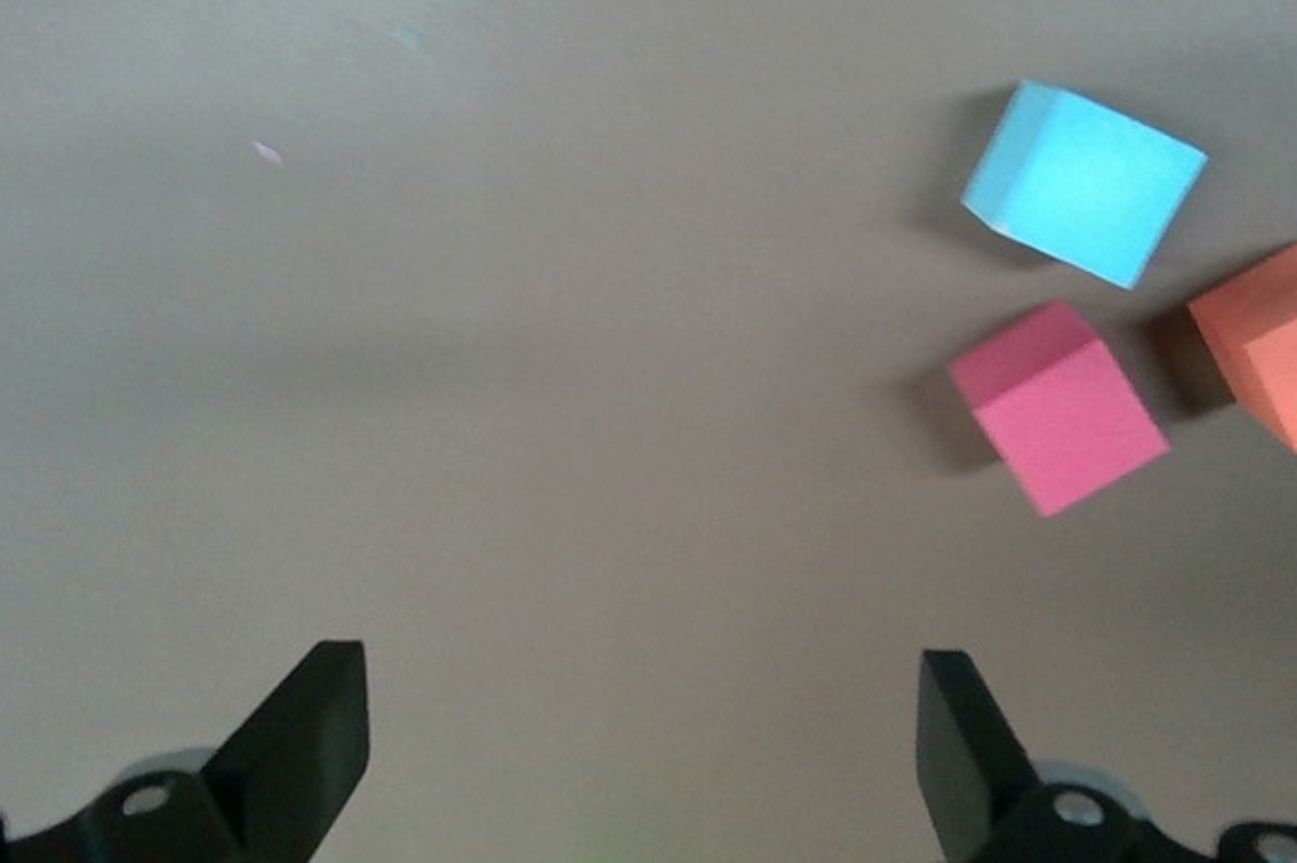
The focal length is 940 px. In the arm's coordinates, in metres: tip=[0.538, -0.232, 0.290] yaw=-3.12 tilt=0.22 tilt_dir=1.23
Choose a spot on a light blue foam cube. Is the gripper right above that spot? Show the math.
Light blue foam cube: pixel (1080, 183)
Spot straight below the gripper: (729, 289)
Gap right in the image ≈ 0.139 m
Gap up in the image ≈ 0.057 m
Image right, in the arm's axes = (cos(yaw), sin(yaw)) = (cos(-3.12), sin(-3.12)) = (-1.000, -0.022)
Image up, in the arm's axes = (-sin(yaw), cos(yaw)) = (0.022, -1.000)
Move = gap right · image right + gap up · image up = 0.139 · (-1.000, -0.022) + 0.057 · (0.022, -1.000) = (-0.138, -0.060) m
Target = tip + move = (0.538, -0.232) + (-0.138, -0.060) = (0.400, -0.292) m
Length of the move = √((-0.138)² + (-0.060)²) = 0.150 m
Lined up (within 0.02 m)? 0.150 ≥ 0.02, so no
